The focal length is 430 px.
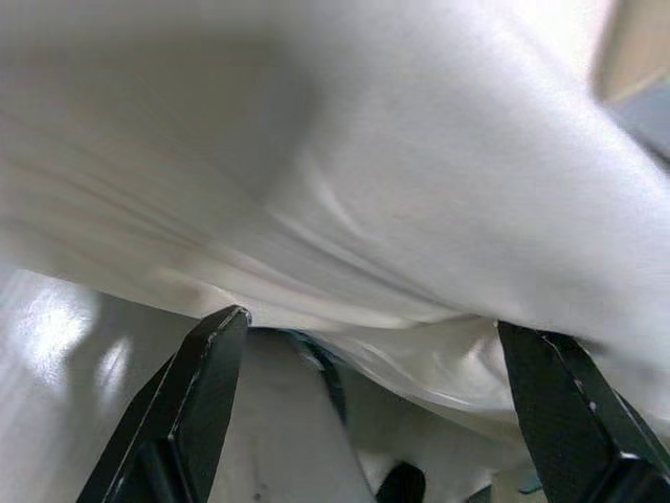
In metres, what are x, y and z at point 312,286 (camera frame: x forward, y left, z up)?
(0.110, 0.007, -0.010)

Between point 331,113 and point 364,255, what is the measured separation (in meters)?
0.029

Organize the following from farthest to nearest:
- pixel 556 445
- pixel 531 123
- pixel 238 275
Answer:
1. pixel 238 275
2. pixel 556 445
3. pixel 531 123

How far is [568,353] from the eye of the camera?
0.264 ft

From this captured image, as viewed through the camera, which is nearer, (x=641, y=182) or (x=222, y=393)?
(x=641, y=182)

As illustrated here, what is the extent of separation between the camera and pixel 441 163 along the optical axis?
0.063 m

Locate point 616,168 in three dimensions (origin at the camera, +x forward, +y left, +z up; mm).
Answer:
(62, -40, 12)

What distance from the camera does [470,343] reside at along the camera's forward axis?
109 mm

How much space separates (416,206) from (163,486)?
0.062 m

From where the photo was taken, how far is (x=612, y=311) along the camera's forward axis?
78 millimetres

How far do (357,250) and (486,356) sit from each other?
51 mm

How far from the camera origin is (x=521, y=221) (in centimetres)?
6.7

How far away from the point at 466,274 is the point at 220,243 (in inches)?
2.40

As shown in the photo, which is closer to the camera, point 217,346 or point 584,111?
point 584,111

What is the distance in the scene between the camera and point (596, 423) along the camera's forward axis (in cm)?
7.2

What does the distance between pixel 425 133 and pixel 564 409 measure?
5.6 centimetres

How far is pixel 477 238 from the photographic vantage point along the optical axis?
0.072 m

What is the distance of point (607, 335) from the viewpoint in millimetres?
80

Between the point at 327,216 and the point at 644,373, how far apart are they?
72mm

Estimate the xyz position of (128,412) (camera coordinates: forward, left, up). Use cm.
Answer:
(7.4, 3.7, -2.8)

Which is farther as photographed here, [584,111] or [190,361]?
[190,361]

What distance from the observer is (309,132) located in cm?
6.4

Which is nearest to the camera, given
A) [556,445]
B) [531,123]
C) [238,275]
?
[531,123]
